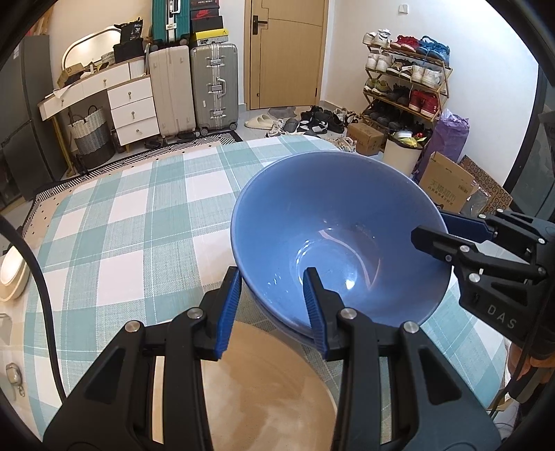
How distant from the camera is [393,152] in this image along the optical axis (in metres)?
1.46

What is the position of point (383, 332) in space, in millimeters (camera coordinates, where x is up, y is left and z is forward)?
(-47, -47, 71)

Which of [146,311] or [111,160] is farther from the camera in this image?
[111,160]

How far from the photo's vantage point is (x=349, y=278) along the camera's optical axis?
0.22m

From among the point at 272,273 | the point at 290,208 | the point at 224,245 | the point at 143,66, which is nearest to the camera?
the point at 272,273

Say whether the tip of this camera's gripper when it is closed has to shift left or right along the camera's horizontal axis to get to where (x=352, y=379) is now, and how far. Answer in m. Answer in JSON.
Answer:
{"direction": "right", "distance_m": 0.025}

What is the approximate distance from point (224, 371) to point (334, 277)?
0.16 meters

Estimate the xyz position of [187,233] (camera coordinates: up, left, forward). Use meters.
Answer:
(-0.025, 0.146, 0.346)

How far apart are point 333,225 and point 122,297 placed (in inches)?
12.59

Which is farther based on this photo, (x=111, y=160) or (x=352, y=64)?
(x=352, y=64)

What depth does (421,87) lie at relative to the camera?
137.0 centimetres

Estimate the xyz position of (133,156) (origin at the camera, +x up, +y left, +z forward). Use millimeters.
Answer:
(605, 1347, 1685)

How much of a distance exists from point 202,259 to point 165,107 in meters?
1.97

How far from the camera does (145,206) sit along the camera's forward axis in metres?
0.39

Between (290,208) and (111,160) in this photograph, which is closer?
(290,208)

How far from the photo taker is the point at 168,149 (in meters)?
1.74

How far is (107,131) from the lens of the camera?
1.57m

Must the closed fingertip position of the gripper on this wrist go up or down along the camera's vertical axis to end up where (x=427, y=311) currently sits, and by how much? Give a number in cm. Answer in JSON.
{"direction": "down", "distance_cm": 3.7}

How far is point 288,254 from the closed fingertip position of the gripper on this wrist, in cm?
9.6

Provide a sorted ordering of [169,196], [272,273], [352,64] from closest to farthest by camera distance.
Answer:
[272,273], [169,196], [352,64]

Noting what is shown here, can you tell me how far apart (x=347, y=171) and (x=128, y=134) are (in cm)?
219.1

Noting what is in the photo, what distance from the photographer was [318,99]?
2.99 meters

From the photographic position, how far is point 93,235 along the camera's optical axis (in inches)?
12.84

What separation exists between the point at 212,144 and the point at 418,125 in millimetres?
2047

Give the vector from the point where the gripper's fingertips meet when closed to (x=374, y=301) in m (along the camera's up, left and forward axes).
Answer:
(-0.048, -0.103, 0.053)

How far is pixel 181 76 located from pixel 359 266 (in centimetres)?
208.9

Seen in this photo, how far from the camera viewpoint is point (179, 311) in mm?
247
